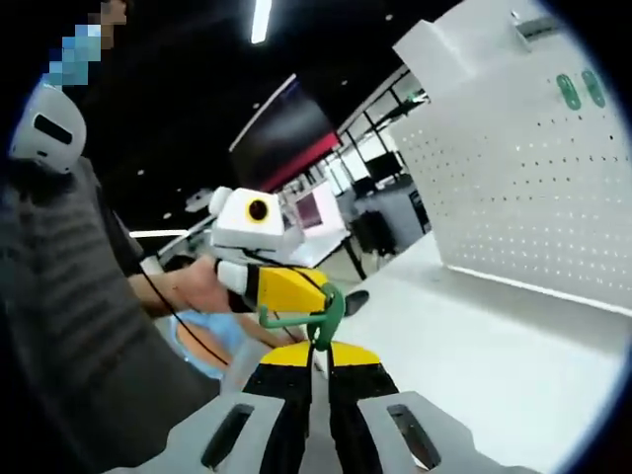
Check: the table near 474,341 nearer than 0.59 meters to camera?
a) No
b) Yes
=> b) Yes
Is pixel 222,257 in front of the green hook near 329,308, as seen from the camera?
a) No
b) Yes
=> a) No
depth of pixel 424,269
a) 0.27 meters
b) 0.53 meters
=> b) 0.53 meters
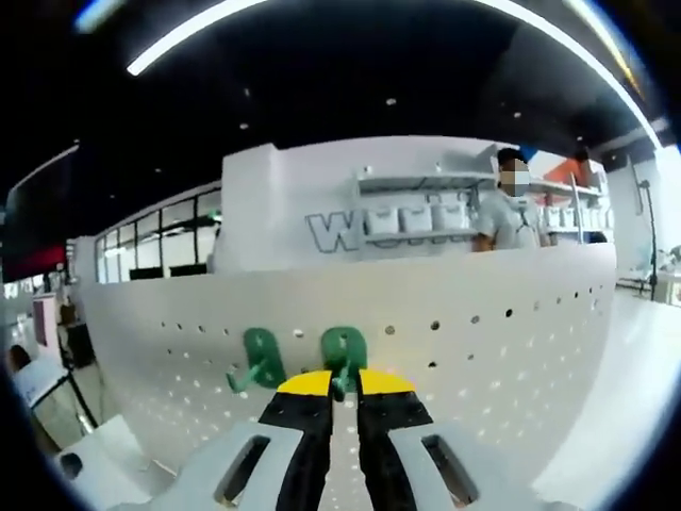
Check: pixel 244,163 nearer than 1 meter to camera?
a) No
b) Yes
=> a) No
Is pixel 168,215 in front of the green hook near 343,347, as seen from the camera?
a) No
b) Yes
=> a) No
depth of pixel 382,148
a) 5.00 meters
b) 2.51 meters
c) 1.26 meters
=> b) 2.51 meters
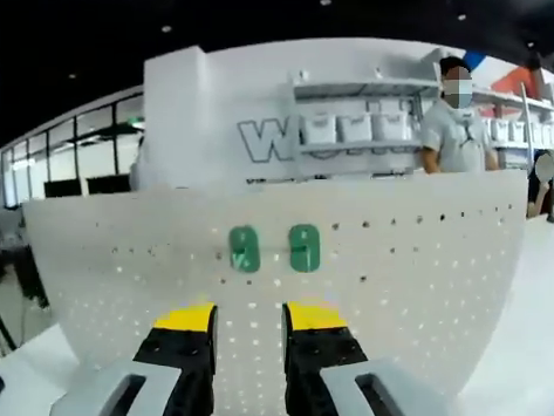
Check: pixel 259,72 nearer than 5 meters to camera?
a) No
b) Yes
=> b) Yes
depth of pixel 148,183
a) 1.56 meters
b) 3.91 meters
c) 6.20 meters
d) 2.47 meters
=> d) 2.47 meters
